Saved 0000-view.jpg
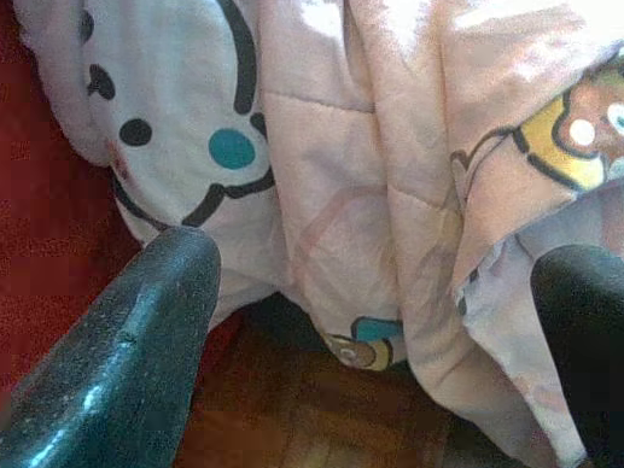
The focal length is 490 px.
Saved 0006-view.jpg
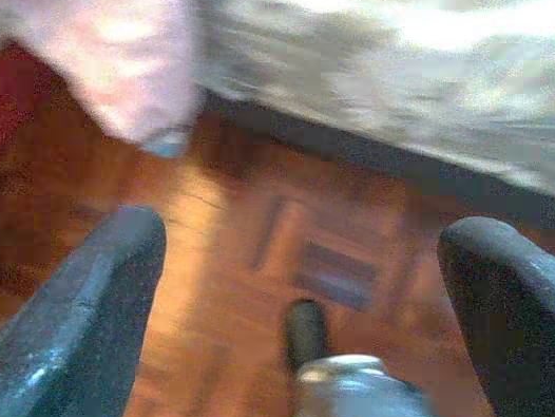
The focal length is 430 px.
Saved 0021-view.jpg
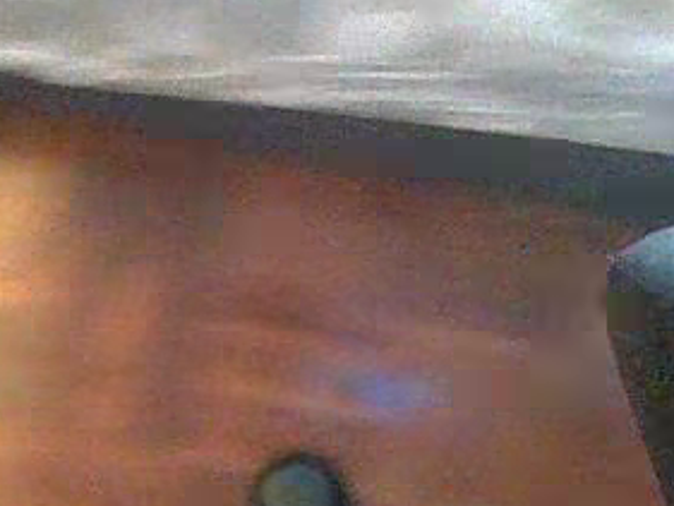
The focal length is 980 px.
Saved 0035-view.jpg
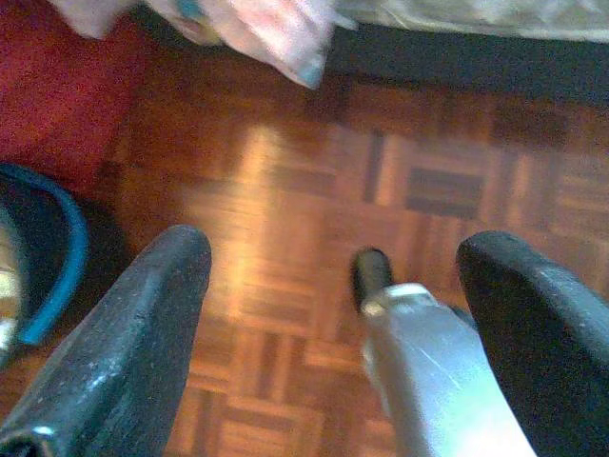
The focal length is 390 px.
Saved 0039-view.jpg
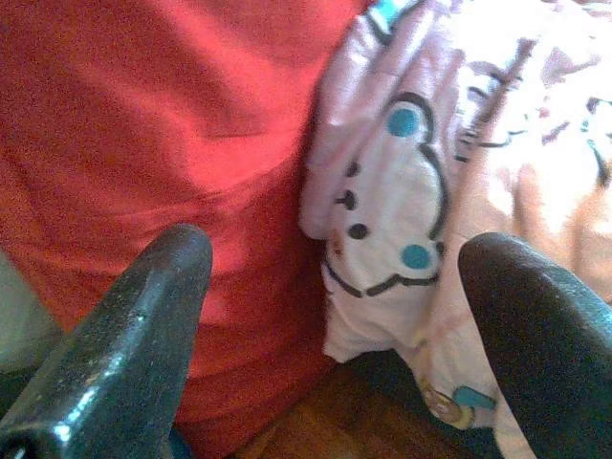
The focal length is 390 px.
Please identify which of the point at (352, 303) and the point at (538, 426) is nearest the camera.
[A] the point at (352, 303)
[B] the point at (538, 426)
B
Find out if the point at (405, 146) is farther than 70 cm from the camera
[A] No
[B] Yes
A
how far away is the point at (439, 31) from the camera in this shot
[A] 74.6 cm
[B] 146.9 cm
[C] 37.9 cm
C
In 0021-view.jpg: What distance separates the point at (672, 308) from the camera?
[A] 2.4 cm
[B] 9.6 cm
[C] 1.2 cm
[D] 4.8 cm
B
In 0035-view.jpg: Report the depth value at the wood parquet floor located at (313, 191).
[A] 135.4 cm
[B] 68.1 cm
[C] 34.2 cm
B
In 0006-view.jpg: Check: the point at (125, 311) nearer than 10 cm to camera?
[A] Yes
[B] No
A
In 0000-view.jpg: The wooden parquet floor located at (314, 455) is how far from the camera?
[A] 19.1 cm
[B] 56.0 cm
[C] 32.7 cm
B
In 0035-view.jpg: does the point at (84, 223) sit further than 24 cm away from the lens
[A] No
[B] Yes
B
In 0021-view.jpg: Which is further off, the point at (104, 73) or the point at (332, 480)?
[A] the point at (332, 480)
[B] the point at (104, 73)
A
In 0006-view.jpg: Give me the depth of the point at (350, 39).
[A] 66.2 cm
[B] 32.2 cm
B
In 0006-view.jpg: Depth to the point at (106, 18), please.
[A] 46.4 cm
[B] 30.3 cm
B
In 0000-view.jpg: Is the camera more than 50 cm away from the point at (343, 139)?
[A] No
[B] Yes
A
